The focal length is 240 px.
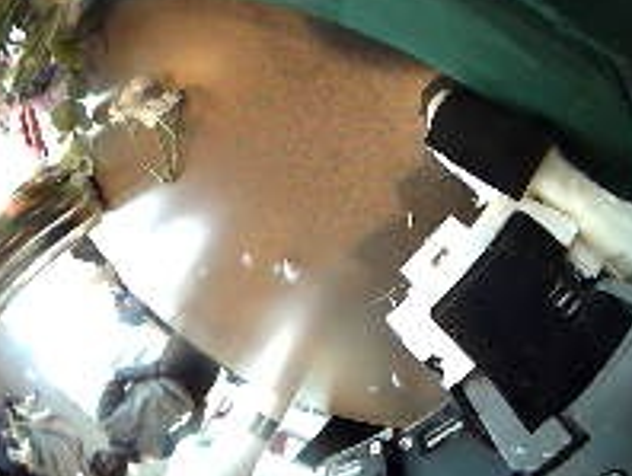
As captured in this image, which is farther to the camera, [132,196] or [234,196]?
[132,196]

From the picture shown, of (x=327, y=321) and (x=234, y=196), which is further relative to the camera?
(x=327, y=321)

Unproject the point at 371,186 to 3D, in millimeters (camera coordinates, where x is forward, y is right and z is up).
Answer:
(69, 16, 15)

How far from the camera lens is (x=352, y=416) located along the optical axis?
282 mm

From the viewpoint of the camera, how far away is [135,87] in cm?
7.5

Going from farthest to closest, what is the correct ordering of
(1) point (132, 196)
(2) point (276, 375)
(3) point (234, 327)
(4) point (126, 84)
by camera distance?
(2) point (276, 375) → (3) point (234, 327) → (1) point (132, 196) → (4) point (126, 84)

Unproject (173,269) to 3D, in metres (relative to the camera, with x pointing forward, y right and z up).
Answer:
(0.205, -0.130, -0.032)

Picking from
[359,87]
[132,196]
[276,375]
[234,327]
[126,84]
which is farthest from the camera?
[276,375]

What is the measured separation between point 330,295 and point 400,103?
8.8cm

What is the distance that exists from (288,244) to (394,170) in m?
0.057

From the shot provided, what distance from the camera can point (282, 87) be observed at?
6.0cm

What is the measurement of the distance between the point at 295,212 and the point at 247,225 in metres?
0.030

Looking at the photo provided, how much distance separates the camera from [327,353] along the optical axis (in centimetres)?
16.2

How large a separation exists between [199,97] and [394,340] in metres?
0.139

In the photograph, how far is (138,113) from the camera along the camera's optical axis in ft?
0.252

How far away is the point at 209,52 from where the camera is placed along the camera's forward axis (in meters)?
0.062

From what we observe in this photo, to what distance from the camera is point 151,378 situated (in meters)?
0.993

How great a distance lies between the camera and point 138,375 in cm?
98.0

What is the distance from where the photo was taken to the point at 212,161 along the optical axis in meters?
0.093

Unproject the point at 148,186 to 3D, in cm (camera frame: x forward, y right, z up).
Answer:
(13.5, -10.9, 3.0)

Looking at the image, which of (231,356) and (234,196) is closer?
(234,196)

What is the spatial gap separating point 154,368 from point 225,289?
132.8 cm

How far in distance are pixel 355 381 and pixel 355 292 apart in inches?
4.77
